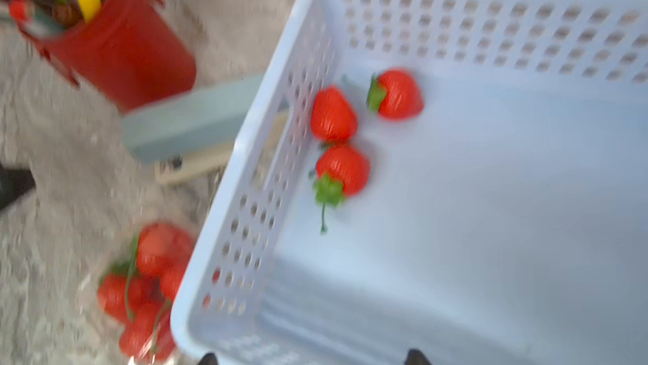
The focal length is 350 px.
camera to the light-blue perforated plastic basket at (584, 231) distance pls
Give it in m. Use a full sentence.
The distance from the camera to the light-blue perforated plastic basket at (584, 231) is 0.231 metres.
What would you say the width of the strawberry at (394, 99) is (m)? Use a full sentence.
A gripper closing on the strawberry at (394, 99) needs an opening of about 0.043 metres.
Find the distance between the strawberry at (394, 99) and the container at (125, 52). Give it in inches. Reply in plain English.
Straight-line distance, the strawberry at (394, 99) to the container at (125, 52): 8.8 inches.
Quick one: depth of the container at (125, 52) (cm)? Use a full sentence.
Measured from the camera, the container at (125, 52) is 29.0 centimetres away.
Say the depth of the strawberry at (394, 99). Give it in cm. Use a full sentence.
Looking through the camera, the strawberry at (394, 99) is about 27.4 centimetres away.
